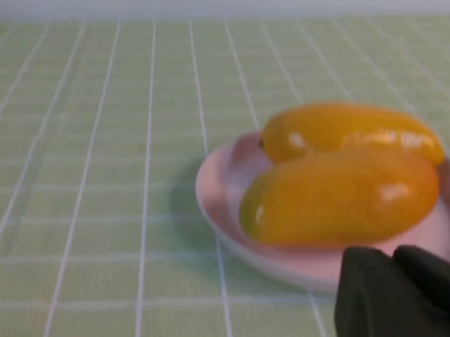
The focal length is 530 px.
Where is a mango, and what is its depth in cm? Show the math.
Position in the image: (357, 196)
Endpoints: (240, 208), (439, 188)
Size in pixels = √((439 − 240)² + (208 − 188)²) = 200 px
Real size ≈ 11.6 cm
Distance from the camera = focal length × real size ÷ size in pixels = 530 × 11.6 ÷ 200 = 30.7 cm
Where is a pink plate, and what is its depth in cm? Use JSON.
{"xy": [230, 168], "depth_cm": 39.3}
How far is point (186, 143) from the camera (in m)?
0.44
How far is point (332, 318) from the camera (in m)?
0.28
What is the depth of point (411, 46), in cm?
60.1
